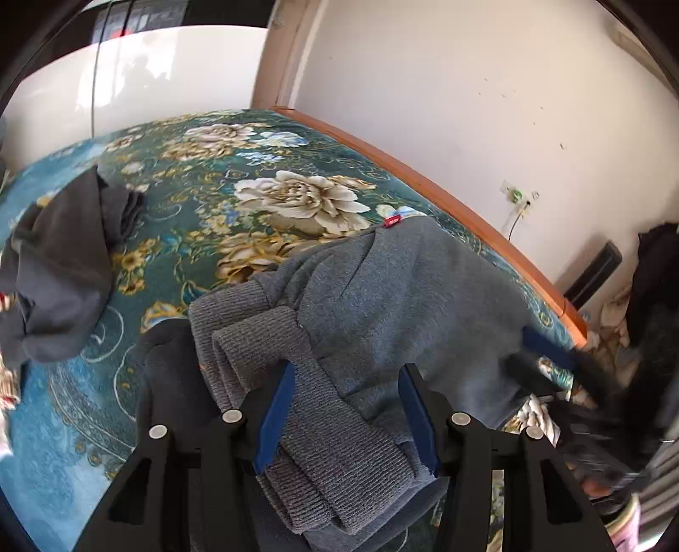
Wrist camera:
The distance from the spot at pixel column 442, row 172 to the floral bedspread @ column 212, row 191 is 170.8 cm.
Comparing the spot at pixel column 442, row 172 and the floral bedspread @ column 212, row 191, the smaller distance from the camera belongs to the floral bedspread @ column 212, row 191.
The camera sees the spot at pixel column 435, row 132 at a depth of 154.2 cm.
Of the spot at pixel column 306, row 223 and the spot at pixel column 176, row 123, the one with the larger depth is the spot at pixel column 176, row 123.
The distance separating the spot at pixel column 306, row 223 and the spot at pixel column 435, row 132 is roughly 170.2 cm.
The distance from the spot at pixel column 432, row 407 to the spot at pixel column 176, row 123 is 121.5 cm.
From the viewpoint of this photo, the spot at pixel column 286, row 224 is 44.5 cm away.
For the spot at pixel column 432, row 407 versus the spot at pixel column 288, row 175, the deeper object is the spot at pixel column 288, row 175.
